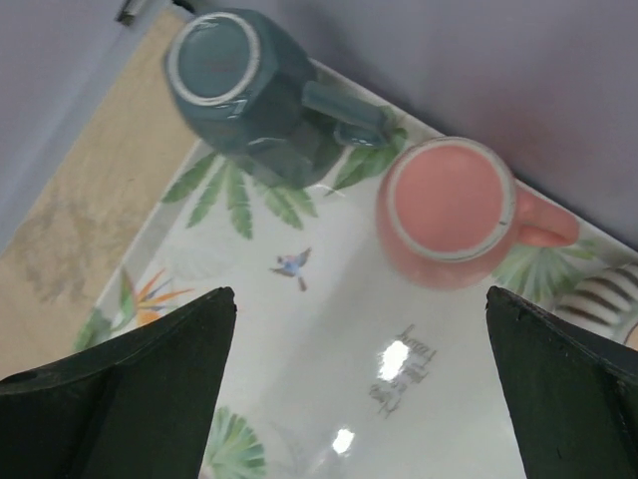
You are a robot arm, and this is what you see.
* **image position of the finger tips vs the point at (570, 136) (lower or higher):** lower
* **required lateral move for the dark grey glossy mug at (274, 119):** left
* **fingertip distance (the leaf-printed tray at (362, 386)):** 163 mm
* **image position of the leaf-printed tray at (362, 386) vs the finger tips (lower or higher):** lower
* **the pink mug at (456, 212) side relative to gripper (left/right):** right
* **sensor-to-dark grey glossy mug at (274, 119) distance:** 223 mm
